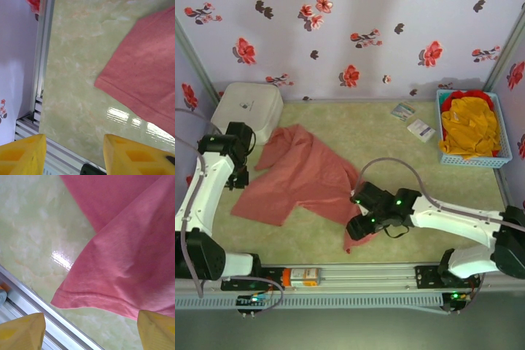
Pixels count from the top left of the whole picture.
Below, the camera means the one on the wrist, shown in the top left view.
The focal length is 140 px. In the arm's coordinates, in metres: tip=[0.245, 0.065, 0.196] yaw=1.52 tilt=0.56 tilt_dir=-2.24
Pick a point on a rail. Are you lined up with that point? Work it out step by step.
Rail: at (42, 54)
Where the gripper would land: (121, 86)
Offset right in the picture ≈ -0.188 m
Offset up in the picture ≈ 0.057 m
Picture right, in the arm's axes = (cos(yaw), sin(yaw)) = (cos(1.52), sin(1.52)) = (0.051, 0.999)
Picture up, in the arm's axes = (-sin(yaw), cos(yaw)) = (-0.999, 0.051)
Move = offset right * picture right + offset up * picture up = -0.188 * (0.051, 0.999) + 0.057 * (-0.999, 0.051) = (-0.067, -0.185) m
Target = tip + move = (0.245, 0.065) + (-0.067, -0.185) = (0.178, -0.120) m
Length of the move = sqrt((-0.067)^2 + (-0.185)^2) = 0.197 m
Lined up (within 0.02 m)? 0.197 >= 0.02, so no
